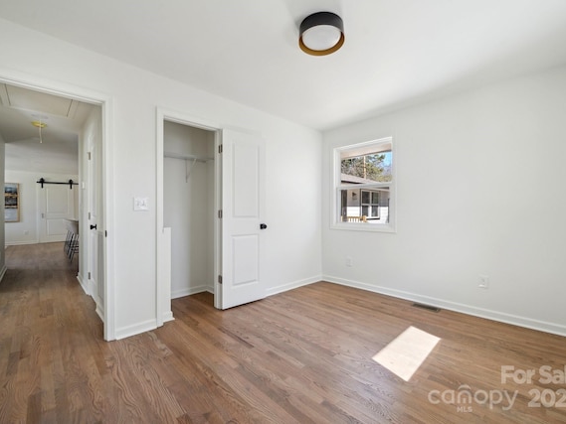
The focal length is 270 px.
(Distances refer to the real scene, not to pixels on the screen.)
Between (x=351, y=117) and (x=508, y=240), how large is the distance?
7.58 ft

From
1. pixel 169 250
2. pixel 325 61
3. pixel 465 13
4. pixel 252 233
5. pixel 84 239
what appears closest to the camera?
pixel 465 13

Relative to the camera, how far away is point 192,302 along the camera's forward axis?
3374mm

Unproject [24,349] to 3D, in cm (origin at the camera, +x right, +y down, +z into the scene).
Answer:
(-208, 110, 222)

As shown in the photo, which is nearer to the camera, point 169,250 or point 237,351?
point 237,351

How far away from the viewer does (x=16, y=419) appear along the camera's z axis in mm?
1476

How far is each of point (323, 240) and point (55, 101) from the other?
388 cm

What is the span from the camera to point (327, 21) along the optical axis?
1781 millimetres

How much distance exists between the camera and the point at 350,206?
164 inches

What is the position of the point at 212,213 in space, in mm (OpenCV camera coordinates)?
(-985, 29, 3836)

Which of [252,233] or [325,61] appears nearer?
[325,61]

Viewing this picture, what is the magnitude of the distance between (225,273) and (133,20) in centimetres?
240

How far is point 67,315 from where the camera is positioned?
294cm

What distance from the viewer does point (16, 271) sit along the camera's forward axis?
486 cm

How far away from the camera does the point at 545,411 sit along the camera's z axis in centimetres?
152

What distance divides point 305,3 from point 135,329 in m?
2.93

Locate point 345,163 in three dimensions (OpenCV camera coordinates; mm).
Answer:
(981, -759, 4268)

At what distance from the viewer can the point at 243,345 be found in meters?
2.30

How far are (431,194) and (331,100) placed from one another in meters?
1.62

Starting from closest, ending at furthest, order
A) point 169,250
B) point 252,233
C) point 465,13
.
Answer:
point 465,13, point 169,250, point 252,233

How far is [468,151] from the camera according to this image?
2.96m

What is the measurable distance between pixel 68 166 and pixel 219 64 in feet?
26.3

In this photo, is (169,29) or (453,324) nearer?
(169,29)
